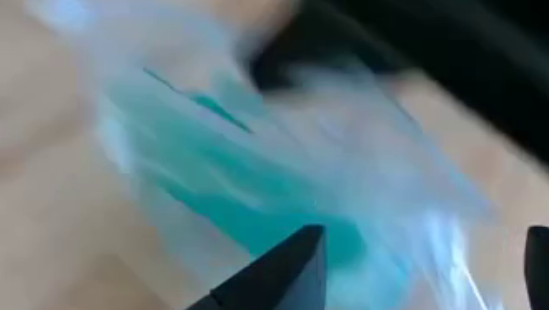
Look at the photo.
Q1. Compute the norm of the vector from the surface at (286, 32) to the surface at (301, 285). Measure in millimeters.
A1. 61 millimeters

Q2. What is the distance between the camera and the surface at (160, 64), in millimeters?
A2. 265 millimeters

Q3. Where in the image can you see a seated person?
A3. I don't see a seated person.

